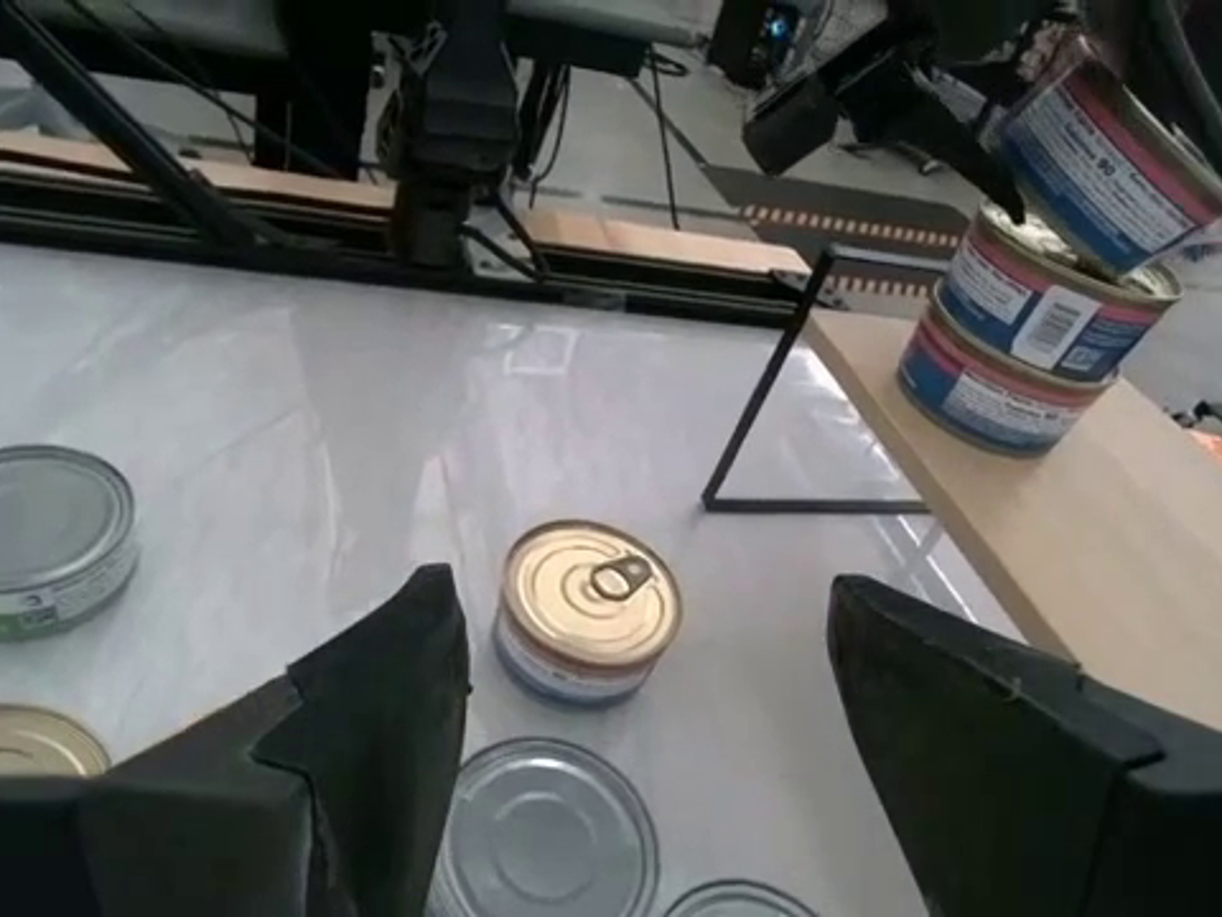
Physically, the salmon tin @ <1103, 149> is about 77 mm in length.
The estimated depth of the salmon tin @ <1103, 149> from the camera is 286 mm.
